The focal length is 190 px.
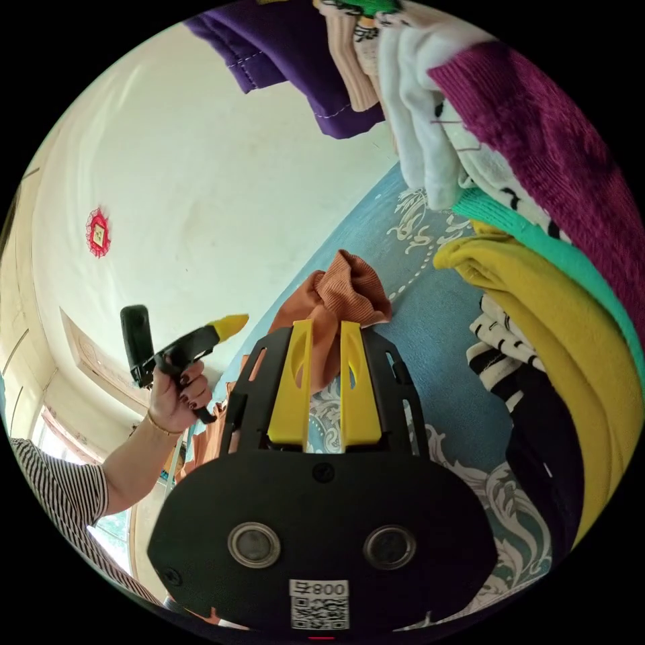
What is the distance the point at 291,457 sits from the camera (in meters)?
0.05

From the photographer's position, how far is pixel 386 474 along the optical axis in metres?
0.04

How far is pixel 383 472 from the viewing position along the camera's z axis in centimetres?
4.5

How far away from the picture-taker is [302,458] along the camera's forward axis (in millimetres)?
49

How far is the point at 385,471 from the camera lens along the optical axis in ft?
0.15

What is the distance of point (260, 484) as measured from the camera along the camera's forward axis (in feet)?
0.14

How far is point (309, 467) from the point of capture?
46mm

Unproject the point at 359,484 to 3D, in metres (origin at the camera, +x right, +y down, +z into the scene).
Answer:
(0.009, 0.044, 0.042)

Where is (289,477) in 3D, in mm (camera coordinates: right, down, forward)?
(-11, 43, 44)

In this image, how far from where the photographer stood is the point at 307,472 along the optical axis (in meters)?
0.04

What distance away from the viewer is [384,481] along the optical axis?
4.3cm
